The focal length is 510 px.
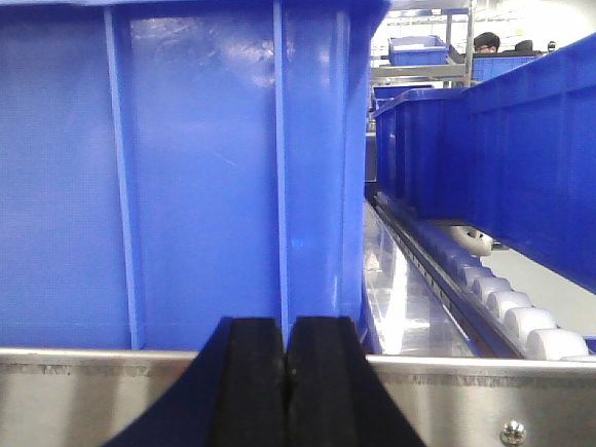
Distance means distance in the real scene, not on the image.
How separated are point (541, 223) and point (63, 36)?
14.00 inches

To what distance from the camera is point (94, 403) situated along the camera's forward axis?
0.218 meters

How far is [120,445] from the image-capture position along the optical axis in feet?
0.223

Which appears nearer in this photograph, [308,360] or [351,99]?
[308,360]

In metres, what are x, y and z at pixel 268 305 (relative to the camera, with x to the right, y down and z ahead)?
(-0.013, 0.035, 0.220)

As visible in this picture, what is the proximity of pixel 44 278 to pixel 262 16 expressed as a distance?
0.144 m

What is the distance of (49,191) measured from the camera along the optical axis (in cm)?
20.9

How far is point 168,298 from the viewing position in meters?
0.220

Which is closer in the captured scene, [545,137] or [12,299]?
[12,299]

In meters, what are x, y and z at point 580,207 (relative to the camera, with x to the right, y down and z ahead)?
(0.184, -0.011, 0.343)

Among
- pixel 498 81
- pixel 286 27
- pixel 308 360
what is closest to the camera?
pixel 308 360

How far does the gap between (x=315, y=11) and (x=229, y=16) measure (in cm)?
3.3

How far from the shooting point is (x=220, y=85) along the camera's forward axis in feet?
0.650

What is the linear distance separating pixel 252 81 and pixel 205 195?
1.98 inches

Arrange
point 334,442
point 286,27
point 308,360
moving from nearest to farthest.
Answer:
point 334,442, point 308,360, point 286,27

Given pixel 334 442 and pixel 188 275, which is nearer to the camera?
pixel 334 442

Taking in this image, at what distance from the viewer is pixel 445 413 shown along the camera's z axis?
20.6 cm

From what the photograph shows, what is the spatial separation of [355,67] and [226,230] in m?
0.088

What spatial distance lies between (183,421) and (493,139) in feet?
1.614

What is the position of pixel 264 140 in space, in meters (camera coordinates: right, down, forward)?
(-0.013, -0.034, 0.202)

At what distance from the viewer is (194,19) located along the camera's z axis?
0.193 meters

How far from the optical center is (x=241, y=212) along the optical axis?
0.210 metres

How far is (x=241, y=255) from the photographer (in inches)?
8.43
